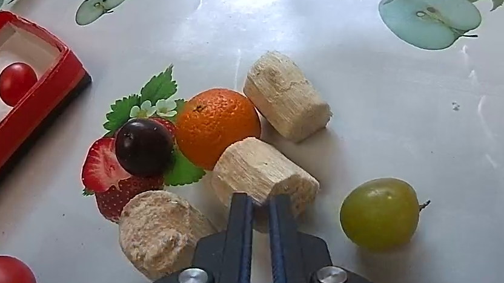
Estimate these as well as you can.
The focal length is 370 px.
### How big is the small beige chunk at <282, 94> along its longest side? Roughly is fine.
4 cm

